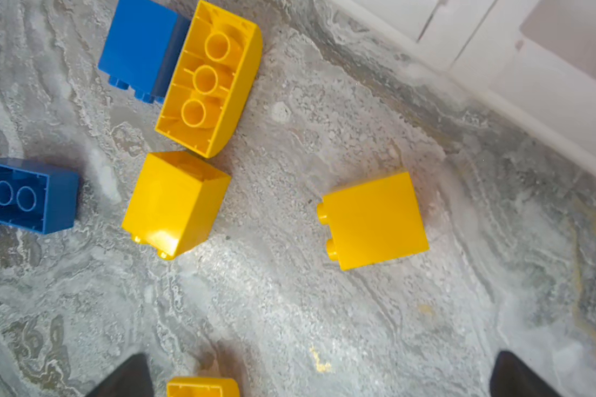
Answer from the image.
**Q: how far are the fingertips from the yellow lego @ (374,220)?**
0.072 meters.

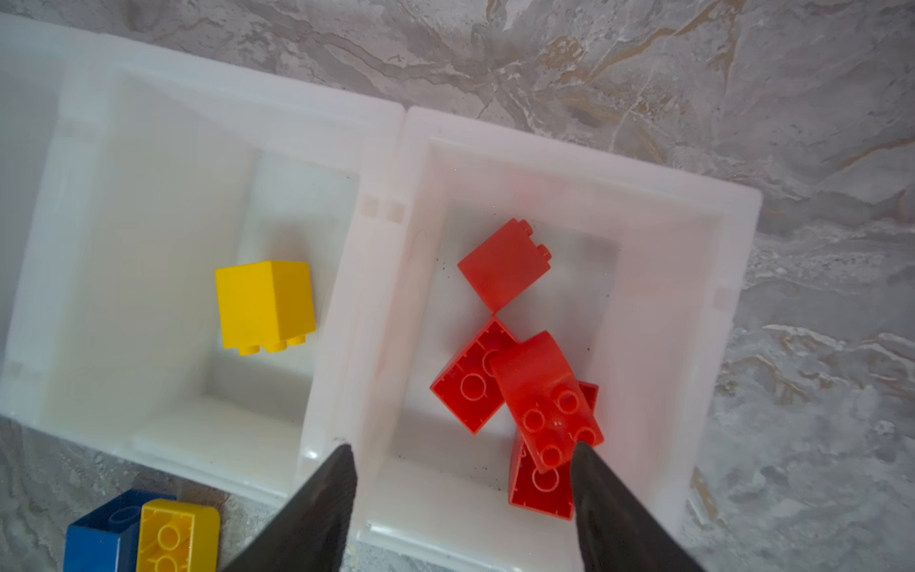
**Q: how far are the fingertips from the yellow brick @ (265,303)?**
0.122 meters.

